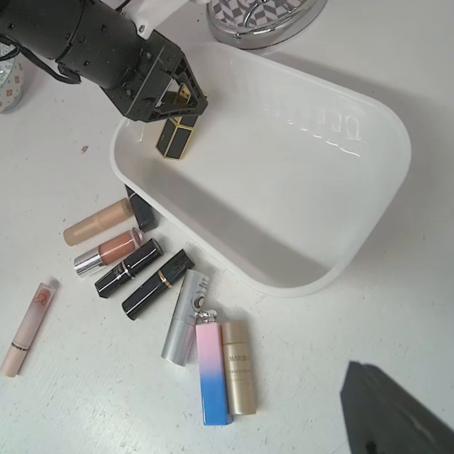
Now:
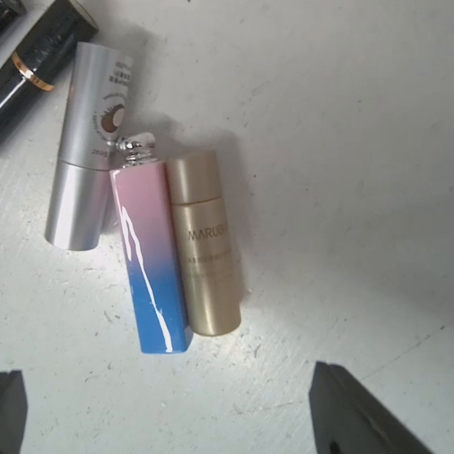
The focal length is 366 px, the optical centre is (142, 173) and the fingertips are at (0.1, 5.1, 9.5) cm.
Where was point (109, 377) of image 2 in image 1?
out of view
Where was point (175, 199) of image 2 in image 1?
[224, 341]
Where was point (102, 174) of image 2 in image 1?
[192, 327]
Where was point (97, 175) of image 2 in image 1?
[190, 327]
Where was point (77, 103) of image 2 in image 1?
[183, 294]
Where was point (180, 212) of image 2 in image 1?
[226, 347]
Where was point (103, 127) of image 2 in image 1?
[194, 305]
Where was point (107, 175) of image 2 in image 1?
[194, 328]
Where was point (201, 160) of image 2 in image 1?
[236, 323]
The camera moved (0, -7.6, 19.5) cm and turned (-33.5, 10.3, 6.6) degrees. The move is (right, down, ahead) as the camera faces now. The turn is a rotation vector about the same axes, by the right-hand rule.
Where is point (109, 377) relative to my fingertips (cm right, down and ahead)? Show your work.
Match in image 1: out of view, so can't triangulate
Estimated depth ≈ 17.1 cm
Right of the camera ≈ -1.6 cm
Down from the camera ≈ 8.9 cm
From the fingertips = (right, down, depth) − fingertips = (-1.6, 8.9, 17.1) − (0.1, 5.1, 9.5) = (-1.7, 3.8, 7.6) cm
Would the fingertips close on that exact spot? no
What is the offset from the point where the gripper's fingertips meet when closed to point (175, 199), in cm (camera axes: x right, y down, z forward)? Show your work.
Match in image 1: (224, 341)
Lens distortion: small, but non-square pixels can throw off triangulation
Estimated depth ≈ 13.8 cm
Right of the camera = (x − centre x) × depth / focal length = (175 − 142) × 13.8 / 366 = 1.2 cm
Down from the camera = (y − centre y) × depth / focal length = (199 − 173) × 13.8 / 366 = 1.0 cm
From the fingertips = (right, down, depth) − fingertips = (1.2, 1.0, 13.8) − (0.1, 5.1, 9.5) = (1.1, -4.1, 4.3) cm
Would the fingertips close on that exact spot? no
